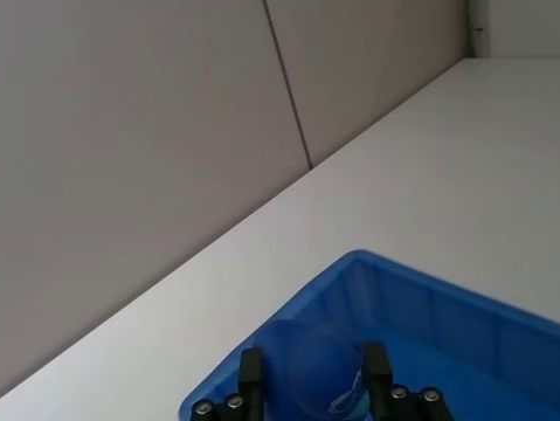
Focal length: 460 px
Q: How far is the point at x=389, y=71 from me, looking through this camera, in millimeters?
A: Close to 686 mm.
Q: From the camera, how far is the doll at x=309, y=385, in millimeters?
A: I'd estimate 148 mm.
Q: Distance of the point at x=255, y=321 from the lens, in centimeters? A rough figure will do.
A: It's 41 cm away.
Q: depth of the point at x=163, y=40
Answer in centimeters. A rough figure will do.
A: Roughly 45 cm from the viewpoint.
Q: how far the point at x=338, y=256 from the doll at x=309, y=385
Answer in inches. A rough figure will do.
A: I'd say 12 in.
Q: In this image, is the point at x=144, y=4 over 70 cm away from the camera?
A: no
